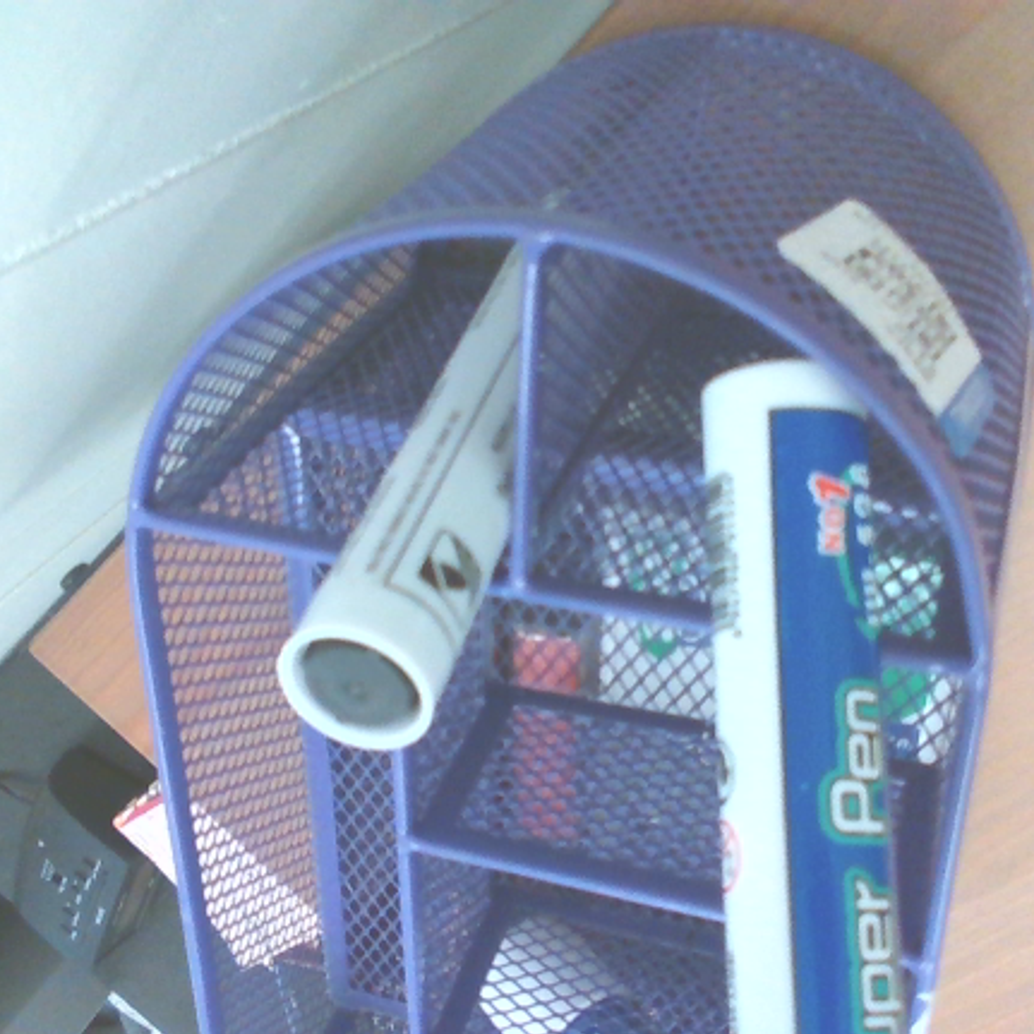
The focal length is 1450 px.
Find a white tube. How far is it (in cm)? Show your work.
Location: (421, 519)
Opposite edges: (388, 472), (506, 540)
Span in the image = √((506 − 388)² + (540 − 472)²) = 136 px
Real span ≈ 1.6 cm
Depth = focal length × real span ÷ span in the image = 1450 × 1.6 ÷ 136 = 17.1 cm
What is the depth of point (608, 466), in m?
0.200
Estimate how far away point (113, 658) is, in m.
0.353
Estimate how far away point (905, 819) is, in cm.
20.9
